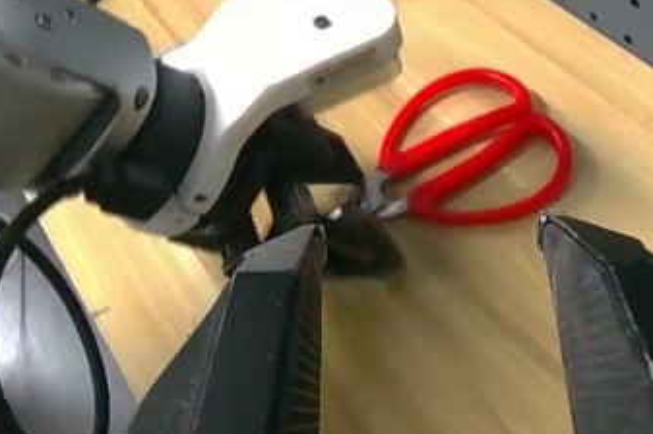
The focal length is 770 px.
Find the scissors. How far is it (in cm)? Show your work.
Pixel: (512, 124)
Edges: (385, 138), (572, 155)
Size in the image = √((572 - 385)² + (155 - 138)²) = 188 px
Physical size ≈ 9.3 cm
Distance = focal length · physical size / size in the image = 770 · 9.3 / 188 = 38.1 cm
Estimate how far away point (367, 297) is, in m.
0.355
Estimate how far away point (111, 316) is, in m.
0.362
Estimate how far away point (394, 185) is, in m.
0.379
